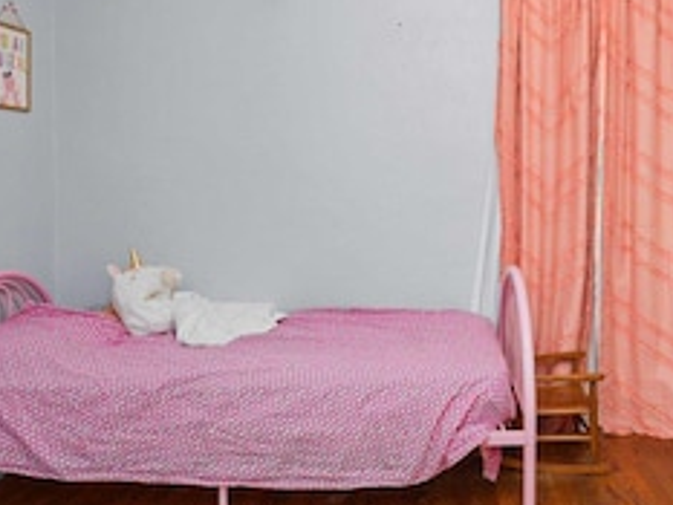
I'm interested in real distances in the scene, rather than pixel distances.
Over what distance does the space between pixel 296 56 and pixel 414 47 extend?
0.58 meters

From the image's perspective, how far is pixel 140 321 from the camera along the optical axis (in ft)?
10.8

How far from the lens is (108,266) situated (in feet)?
12.7

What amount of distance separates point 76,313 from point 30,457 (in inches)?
29.4

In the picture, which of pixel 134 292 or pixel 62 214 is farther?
pixel 62 214

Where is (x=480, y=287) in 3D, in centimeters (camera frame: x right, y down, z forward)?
(73, 16, 383)

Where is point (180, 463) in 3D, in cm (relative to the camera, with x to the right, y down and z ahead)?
(-49, 68, 281)

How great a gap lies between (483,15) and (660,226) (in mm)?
1323

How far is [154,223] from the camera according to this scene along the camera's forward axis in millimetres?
3989

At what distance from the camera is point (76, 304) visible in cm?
406

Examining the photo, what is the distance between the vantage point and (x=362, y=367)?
2780 mm

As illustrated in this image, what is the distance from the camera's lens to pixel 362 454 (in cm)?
273

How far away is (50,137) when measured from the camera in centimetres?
398

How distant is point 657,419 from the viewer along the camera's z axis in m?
3.65

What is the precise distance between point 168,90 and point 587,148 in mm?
2041

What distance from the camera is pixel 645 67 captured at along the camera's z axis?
3520 mm

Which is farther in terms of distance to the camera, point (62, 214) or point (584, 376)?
point (62, 214)

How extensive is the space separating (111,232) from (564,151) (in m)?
2.22

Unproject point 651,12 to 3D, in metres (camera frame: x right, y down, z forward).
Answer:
(1.51, -1.15, 3.49)

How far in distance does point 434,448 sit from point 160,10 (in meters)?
2.47
